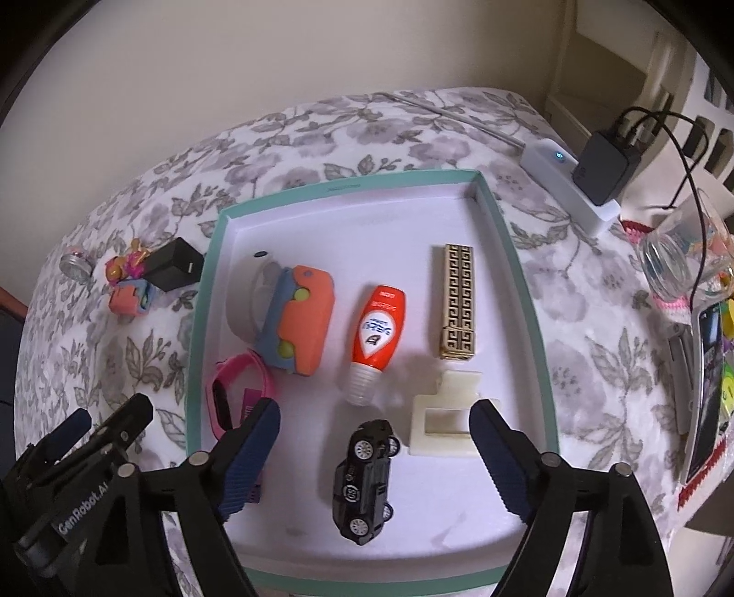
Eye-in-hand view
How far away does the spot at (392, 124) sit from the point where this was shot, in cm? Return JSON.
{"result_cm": 27.7}
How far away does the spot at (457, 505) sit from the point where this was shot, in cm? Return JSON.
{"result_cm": 14.5}
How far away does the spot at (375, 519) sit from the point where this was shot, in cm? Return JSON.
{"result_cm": 12.9}
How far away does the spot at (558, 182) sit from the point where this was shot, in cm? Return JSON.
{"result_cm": 20.5}
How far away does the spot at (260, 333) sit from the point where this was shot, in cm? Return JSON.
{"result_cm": 17.0}
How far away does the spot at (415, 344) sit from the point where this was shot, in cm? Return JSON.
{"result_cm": 18.5}
